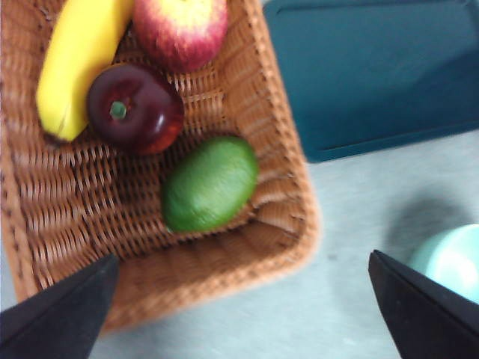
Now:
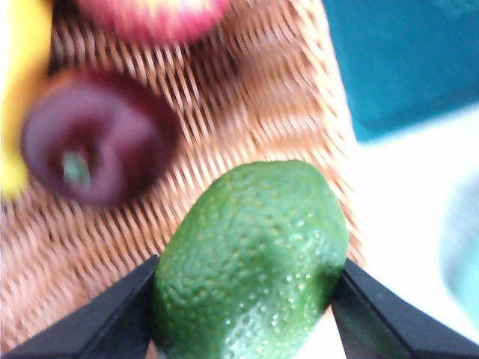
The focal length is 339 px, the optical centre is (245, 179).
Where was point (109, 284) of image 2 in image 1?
[112, 237]
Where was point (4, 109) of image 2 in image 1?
[79, 80]
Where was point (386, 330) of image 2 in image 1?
on the gripper
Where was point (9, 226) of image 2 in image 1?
[53, 169]
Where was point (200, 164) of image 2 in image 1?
hidden
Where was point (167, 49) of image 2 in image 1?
[182, 77]
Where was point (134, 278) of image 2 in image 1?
on the gripper
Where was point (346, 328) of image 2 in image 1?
on the gripper
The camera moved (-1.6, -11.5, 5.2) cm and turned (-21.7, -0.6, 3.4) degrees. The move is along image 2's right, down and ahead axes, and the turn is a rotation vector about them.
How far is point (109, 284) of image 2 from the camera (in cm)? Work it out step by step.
Match in image 1: (112, 237)
Lens distortion: small
Corrected for the turn = (112, 237) rotated by (21.7, 0.6, -3.4) degrees = (115, 115)
Parallax in y = 115 - 284 = -169 px
Pixels from centre = 115 - 179 = -64 px
Depth = (focal length × move down - pixels from centre × move ahead) / parallax = (339 × (-11.5) - (-64) × 5.2) / (-169) = (-3898.5 - (-332.8)) / (-169) = -3565.7 / (-169) = 21.1 cm
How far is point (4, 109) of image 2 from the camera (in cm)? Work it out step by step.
Match in image 1: (79, 80)
Lens distortion: small
Corrected for the turn = (79, 80) rotated by (21.7, 0.6, -3.4) degrees = (38, -71)
Parallax in y = -71 - 109 = -180 px
Pixels from centre = -71 - 179 = -250 px
Depth = (focal length × move down - pixels from centre × move ahead) / parallax = (339 × (-11.5) - (-250) × 5.2) / (-180) = (-3898.5 - (-1300)) / (-180) = -2598.5 / (-180) = 14.4 cm
